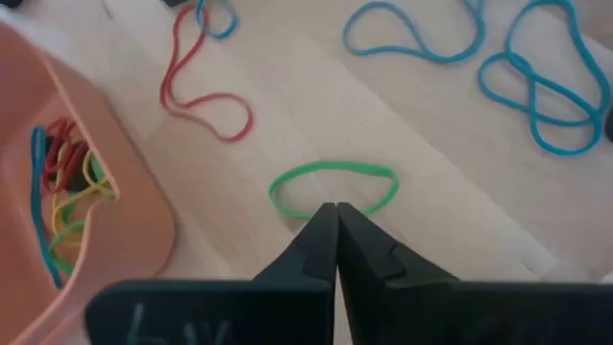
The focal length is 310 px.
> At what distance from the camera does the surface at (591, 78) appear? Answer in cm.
15.6
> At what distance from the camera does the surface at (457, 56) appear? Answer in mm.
176
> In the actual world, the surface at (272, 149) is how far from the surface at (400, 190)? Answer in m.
0.083
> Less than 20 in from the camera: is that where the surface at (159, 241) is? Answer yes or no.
Yes.
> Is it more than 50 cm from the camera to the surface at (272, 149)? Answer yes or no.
No.
